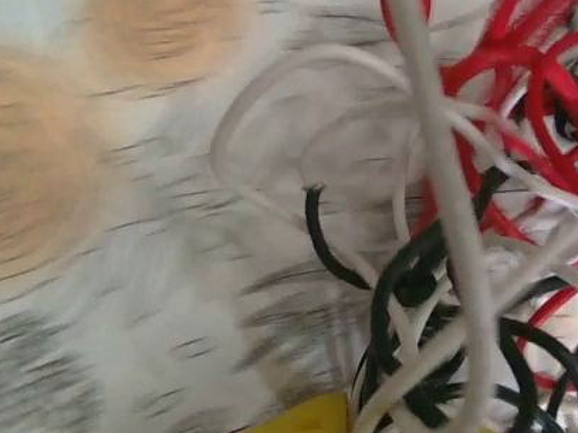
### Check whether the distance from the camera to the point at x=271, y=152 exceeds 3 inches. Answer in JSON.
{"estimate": true}

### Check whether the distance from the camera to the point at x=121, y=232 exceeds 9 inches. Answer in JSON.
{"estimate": false}

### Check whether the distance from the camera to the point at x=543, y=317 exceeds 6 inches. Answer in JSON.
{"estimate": false}

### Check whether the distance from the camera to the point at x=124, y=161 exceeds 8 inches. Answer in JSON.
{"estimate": false}

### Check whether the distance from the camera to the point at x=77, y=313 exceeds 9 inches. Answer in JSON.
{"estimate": false}

